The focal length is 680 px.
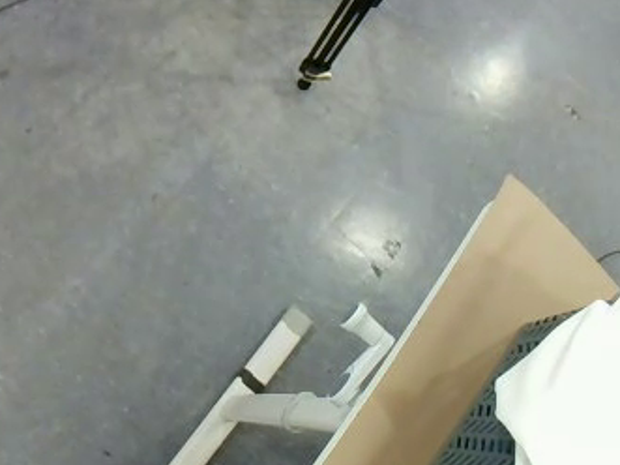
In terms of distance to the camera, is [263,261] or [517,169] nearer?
[263,261]

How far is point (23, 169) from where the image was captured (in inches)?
52.44

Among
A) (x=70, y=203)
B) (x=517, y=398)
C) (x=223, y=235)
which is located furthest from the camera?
(x=223, y=235)

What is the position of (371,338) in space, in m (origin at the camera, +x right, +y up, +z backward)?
(0.142, -0.237, -1.518)

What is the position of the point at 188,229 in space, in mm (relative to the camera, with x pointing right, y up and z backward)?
(-257, 8, -1425)

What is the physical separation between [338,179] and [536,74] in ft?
2.499

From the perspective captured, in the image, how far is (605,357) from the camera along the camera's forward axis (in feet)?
1.383

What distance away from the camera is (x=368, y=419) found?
1.789 feet

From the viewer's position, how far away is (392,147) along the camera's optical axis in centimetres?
164.8

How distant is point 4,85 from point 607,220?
1643mm

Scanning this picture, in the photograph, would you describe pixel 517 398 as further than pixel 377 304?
No

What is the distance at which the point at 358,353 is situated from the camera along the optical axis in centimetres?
150.5

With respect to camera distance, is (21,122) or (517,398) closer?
(517,398)

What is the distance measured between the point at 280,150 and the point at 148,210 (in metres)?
0.333

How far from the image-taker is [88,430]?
1.264m

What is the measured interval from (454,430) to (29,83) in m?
1.207

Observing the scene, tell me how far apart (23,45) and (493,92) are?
3.968ft

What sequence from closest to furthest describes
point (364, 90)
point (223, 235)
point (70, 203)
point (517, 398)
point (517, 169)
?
point (517, 398), point (70, 203), point (223, 235), point (364, 90), point (517, 169)

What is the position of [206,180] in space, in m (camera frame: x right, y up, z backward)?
(-0.222, 0.114, -1.463)

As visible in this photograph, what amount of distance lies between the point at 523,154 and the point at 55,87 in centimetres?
120.9

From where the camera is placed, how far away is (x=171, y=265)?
1.396 m

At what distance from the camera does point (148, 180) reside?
1419 millimetres

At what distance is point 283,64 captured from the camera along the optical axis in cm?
159.6
